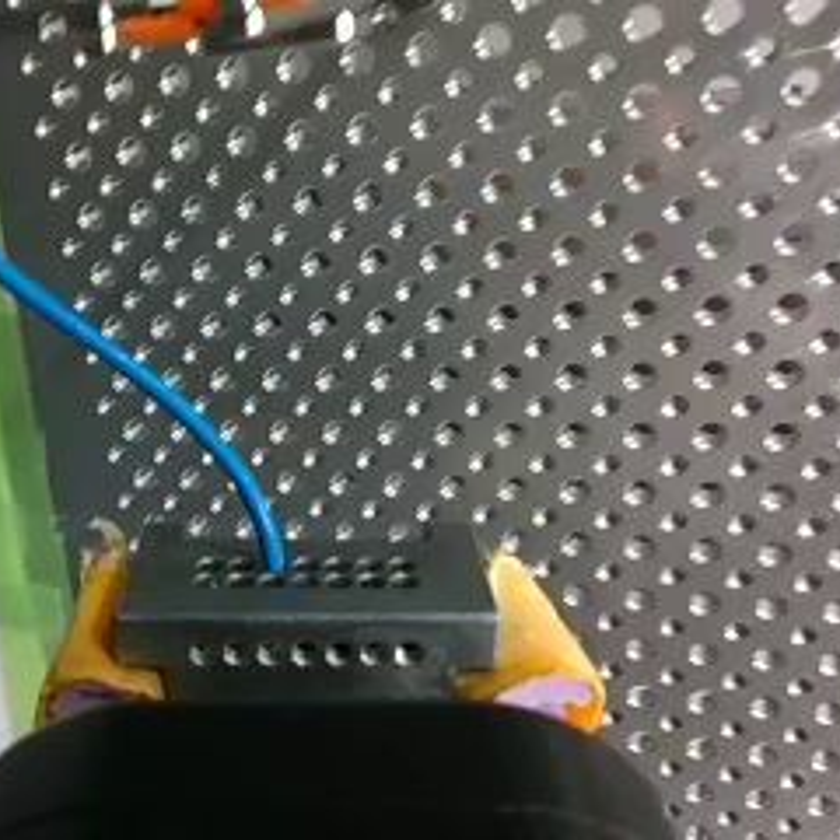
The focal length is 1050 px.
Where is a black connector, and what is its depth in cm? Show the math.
Position in the image: (313, 631)
Edge pixels: (120, 610), (495, 610)
Apparent size = 495 - 120 = 375 px
Actual size: about 4.0 cm
Distance from the camera = focal length * actual size / apparent size = 1050 * 4.0 / 375 = 11.2 cm
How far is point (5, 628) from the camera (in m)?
0.466
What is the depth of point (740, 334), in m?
0.311
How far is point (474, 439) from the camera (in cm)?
35.3
